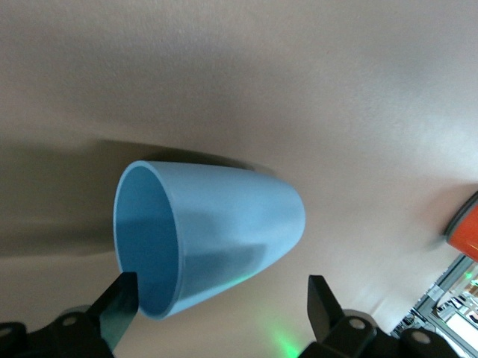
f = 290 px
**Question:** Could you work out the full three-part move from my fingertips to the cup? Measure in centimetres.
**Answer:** 0.2 cm to the right, 4.2 cm up and 2.5 cm back

